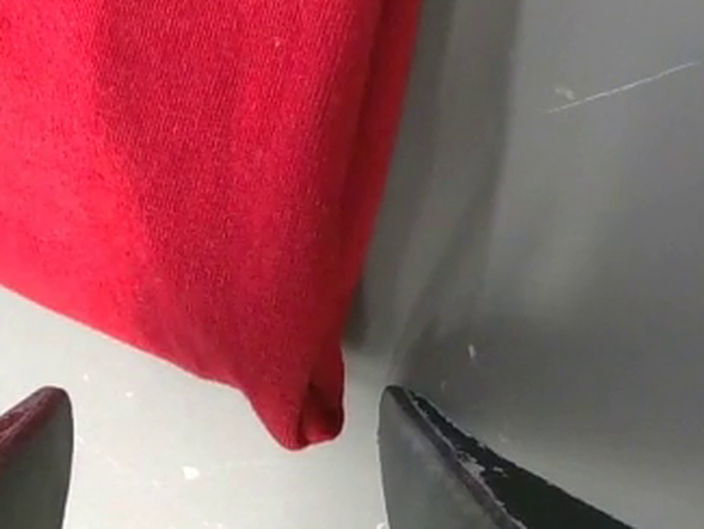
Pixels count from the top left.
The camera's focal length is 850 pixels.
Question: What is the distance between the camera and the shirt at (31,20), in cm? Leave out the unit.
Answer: 14.7

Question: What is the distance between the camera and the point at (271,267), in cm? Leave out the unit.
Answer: 13.8

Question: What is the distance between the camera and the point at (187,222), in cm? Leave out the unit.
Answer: 14.4

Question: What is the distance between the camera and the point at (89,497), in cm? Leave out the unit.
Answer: 21.4

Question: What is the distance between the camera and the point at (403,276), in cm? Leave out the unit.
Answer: 14.5

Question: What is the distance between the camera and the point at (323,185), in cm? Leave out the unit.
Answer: 13.0

